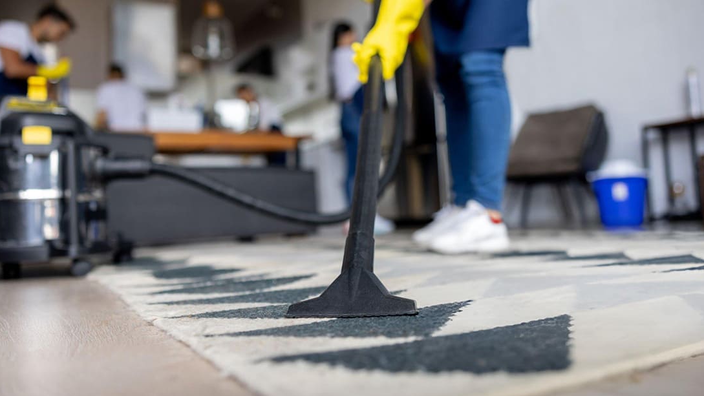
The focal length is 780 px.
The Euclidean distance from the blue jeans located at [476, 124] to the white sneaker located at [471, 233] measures 0.4 metres.
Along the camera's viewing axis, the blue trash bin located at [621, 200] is 4.1 metres out.
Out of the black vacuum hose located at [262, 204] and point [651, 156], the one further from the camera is point [651, 156].
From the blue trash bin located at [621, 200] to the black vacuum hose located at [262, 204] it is 2.5 metres.
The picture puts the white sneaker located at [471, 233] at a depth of 2.3 metres.
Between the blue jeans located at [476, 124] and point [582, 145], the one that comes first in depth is the blue jeans located at [476, 124].
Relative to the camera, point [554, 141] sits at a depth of 4.8 metres.
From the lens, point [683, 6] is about 4.3 metres away.
